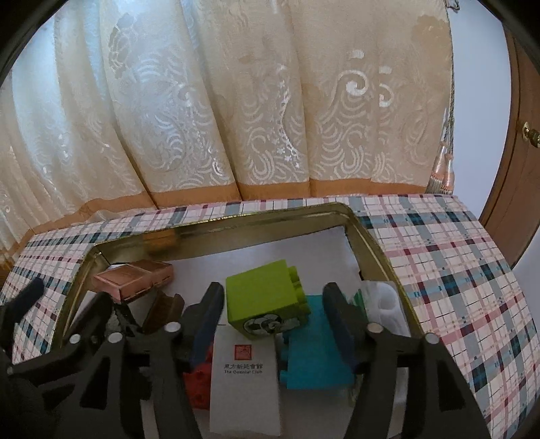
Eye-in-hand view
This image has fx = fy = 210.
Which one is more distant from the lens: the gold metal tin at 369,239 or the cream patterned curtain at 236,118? My answer is the cream patterned curtain.
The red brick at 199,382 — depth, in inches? Estimated at 4 inches.
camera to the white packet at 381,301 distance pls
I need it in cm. It's roughly 10 centimeters from the lens.
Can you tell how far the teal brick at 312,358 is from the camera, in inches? Somewhere near 4 inches.
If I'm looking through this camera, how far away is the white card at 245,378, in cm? Approximately 10 centimeters.
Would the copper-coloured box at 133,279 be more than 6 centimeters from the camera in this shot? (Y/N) Y
